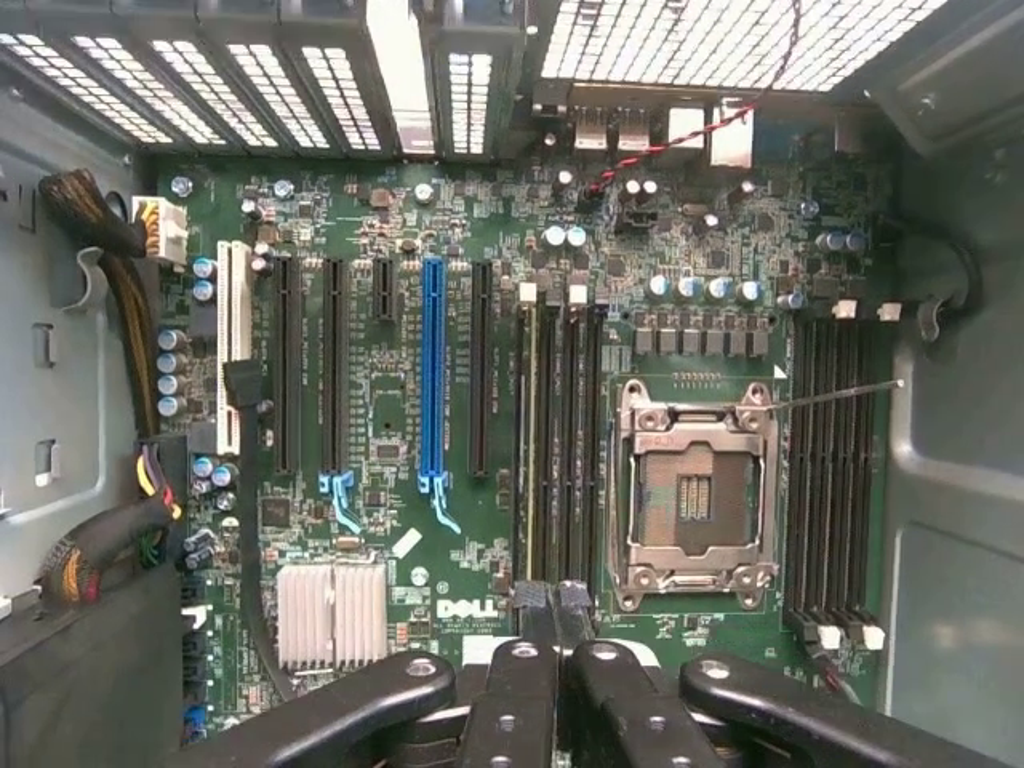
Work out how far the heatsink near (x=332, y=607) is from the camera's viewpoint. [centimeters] 26.5 centimeters
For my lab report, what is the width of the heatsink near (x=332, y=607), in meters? 0.044 meters
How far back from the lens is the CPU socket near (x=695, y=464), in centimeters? 27.7 centimeters
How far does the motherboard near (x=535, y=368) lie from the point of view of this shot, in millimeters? 270 millimeters
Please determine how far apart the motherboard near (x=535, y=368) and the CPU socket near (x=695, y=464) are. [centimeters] 8.3 centimeters
